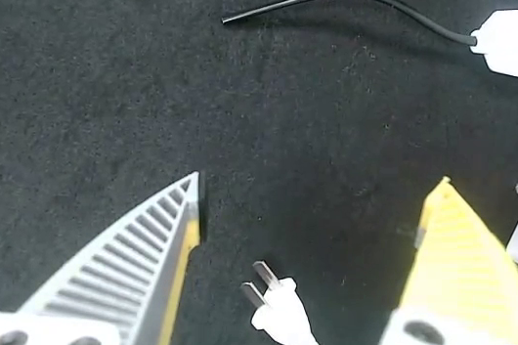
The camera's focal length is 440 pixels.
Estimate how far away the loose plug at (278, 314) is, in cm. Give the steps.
Physical size ~ 2.4 cm
Opposite edges: (252, 326), (302, 304)
Size in the image = sqrt((302 - 252)**2 + (326 - 304)**2) = 55 px
Depth = focal length * physical size / size in the image = 440 * 2.4 / 55 = 19.2 cm
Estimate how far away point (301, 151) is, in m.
0.208
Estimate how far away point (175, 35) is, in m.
0.212
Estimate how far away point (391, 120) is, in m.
0.215
